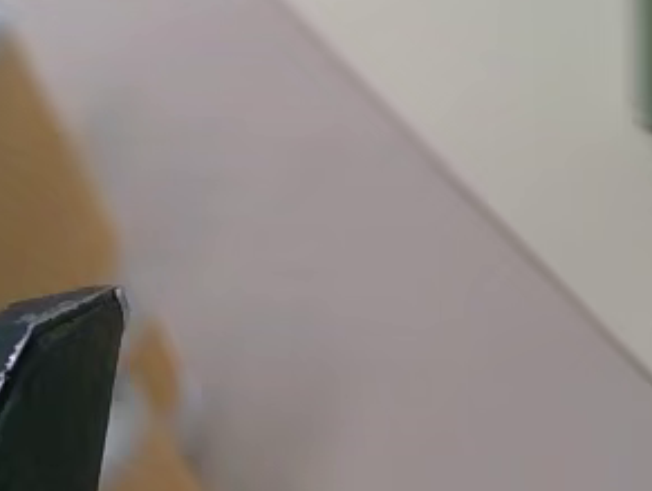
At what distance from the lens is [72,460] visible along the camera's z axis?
0.263 ft

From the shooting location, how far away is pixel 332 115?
47.3 cm

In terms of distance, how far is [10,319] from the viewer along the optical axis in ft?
0.26

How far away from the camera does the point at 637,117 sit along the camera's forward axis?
43.3 cm

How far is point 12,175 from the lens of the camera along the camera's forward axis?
0.19m

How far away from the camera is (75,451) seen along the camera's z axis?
0.08 m

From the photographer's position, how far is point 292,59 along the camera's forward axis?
531 millimetres

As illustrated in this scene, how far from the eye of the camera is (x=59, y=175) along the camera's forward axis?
0.20 m
